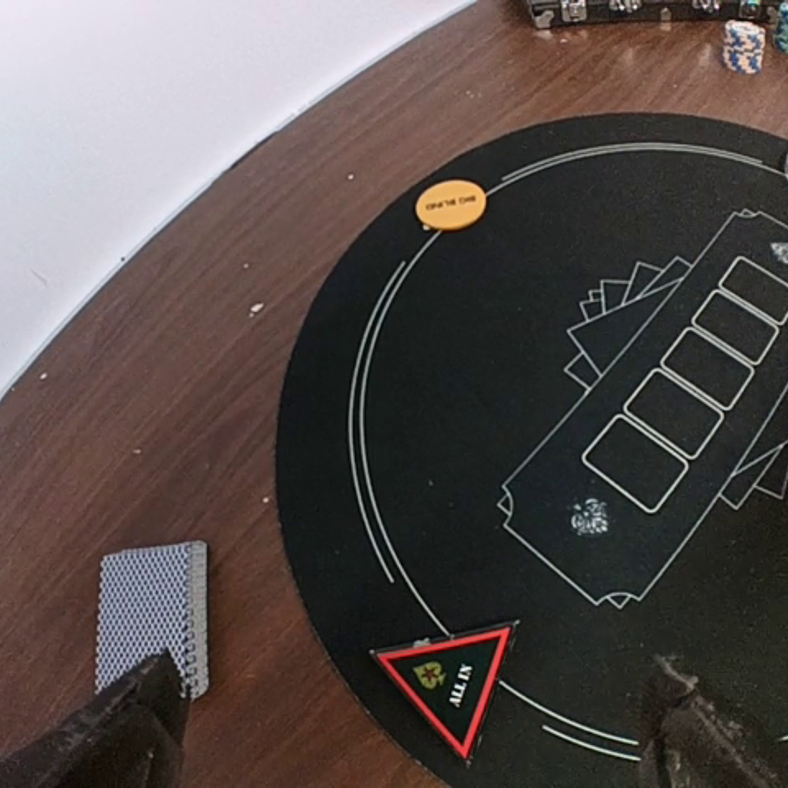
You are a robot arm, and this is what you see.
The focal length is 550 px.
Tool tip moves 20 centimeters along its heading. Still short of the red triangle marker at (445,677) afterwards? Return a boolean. false
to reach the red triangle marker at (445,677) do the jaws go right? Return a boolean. true
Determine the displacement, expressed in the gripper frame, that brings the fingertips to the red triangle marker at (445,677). right 1.6 centimeters, down 11.0 centimeters, forward 9.1 centimeters
